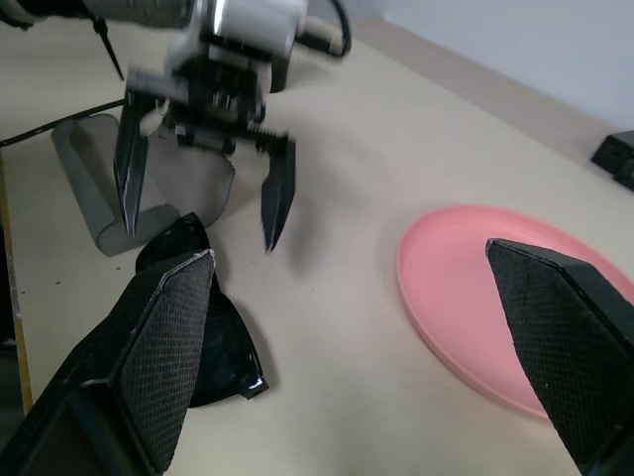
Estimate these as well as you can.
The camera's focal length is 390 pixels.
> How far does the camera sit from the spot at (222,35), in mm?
197 millimetres
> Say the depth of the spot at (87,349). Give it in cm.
6.1 centimetres
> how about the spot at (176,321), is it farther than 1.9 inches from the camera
Yes
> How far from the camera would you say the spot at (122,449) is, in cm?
6.1 centimetres
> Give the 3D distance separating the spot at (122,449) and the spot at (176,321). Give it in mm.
23 millimetres
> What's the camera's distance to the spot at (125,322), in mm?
65 millimetres
